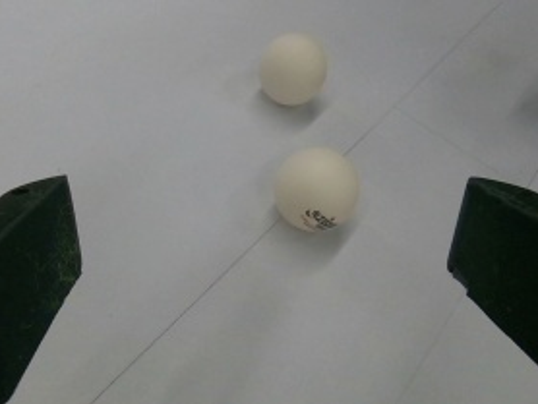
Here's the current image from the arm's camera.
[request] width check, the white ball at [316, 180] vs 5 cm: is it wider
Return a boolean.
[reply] false
